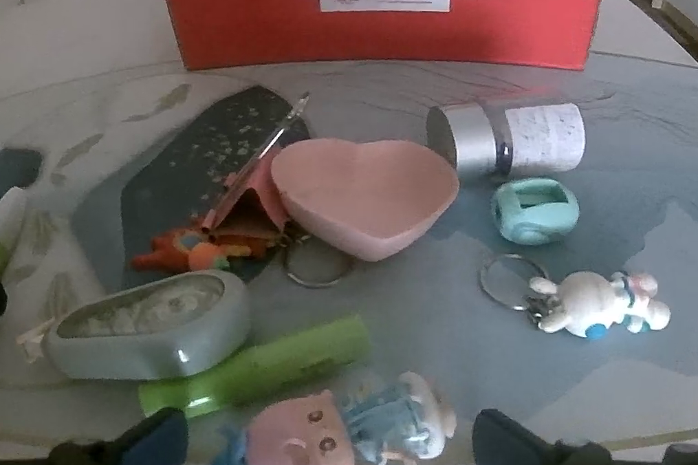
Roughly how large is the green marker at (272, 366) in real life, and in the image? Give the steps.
Physical span ≈ 7.8 cm
Edge pixels: (142, 409), (368, 336)
Span in the image = √((368 − 142)² + (409 − 336)²) = 237 px
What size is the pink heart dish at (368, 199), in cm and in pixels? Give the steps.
Physical span ≈ 6.3 cm
Edge pixels: (282, 197), (451, 202)
Span in the image = √((451 − 282)² + (202 − 197)²) = 169 px
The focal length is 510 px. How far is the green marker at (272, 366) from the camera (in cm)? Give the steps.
Depth = focal length × physical span ÷ span in the image = 510 × 7.8 ÷ 237 = 16.8 cm
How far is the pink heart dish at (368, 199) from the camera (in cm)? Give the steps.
Depth = focal length × physical span ÷ span in the image = 510 × 6.3 ÷ 169 = 19.0 cm
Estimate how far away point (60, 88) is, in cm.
33.6
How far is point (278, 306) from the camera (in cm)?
19.3
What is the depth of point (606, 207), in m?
0.213
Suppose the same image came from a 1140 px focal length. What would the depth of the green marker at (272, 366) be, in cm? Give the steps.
Depth = focal length × physical span ÷ span in the image = 1140 × 7.8 ÷ 237 = 37.5 cm
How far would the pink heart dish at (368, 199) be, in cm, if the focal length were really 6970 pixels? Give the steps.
Depth = focal length × physical span ÷ span in the image = 6970 × 6.3 ÷ 169 = 259.8 cm
